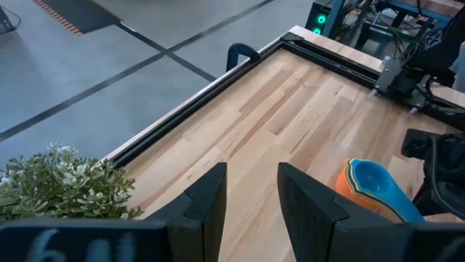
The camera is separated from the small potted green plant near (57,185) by 19.7 cm.
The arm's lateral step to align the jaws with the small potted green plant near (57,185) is 16.0 cm to the left.
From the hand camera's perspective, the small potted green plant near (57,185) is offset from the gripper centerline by 5.3 cm down.
